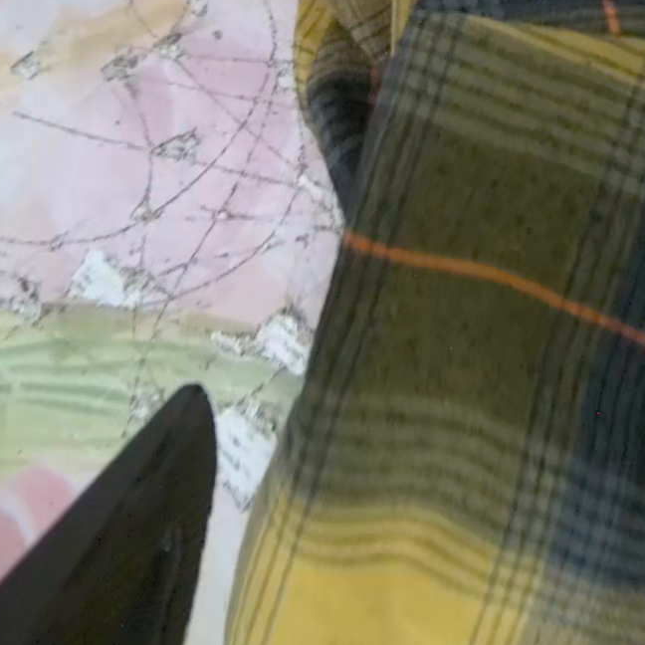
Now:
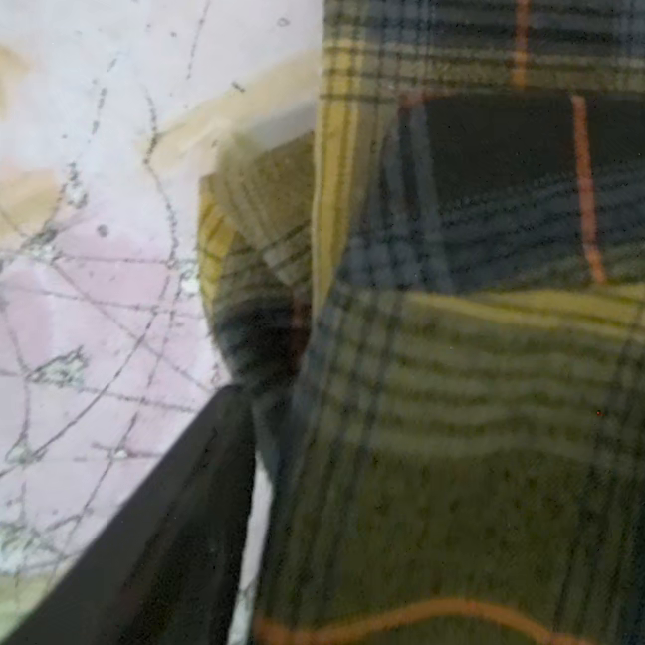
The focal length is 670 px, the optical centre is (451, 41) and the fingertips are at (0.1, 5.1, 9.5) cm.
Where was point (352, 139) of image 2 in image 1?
out of view
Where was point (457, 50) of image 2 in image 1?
out of view
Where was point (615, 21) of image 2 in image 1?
out of view
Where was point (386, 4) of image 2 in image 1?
out of view
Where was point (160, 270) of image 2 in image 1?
[262, 68]
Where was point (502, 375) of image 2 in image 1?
[535, 91]
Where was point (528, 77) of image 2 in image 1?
out of view
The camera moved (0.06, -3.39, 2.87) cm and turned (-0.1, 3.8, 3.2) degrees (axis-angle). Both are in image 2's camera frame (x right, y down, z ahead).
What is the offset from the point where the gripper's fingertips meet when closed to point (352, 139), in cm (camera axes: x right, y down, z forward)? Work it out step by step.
Match in image 1: out of view, so can't triangulate
Depth ≈ 10.0 cm
Right of the camera = (x − centre x) × depth / focal length = (352 − 451) × 10.0 / 670 = -1.5 cm
Down from the camera = (y − centre y) × depth / focal length = (139 − 41) × 10.0 / 670 = 1.5 cm
From the fingertips = (right, down, depth) − fingertips = (-1.5, 1.5, 10.0) − (0.1, 5.1, 9.5) = (-1.6, -3.6, 0.5) cm
Between the fingers? no
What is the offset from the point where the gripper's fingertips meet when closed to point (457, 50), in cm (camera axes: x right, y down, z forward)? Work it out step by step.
Match in image 1: out of view, so can't triangulate
Depth ≈ 10.0 cm
Right of the camera = (x − centre x) × depth / focal length = (457 − 451) × 10.0 / 670 = 0.1 cm
Down from the camera = (y − centre y) × depth / focal length = (50 − 41) × 10.0 / 670 = 0.1 cm
From the fingertips = (right, down, depth) − fingertips = (0.1, 0.1, 10.0) − (0.1, 5.1, 9.5) = (0.0, -5.0, 0.5) cm
Between the fingers? no
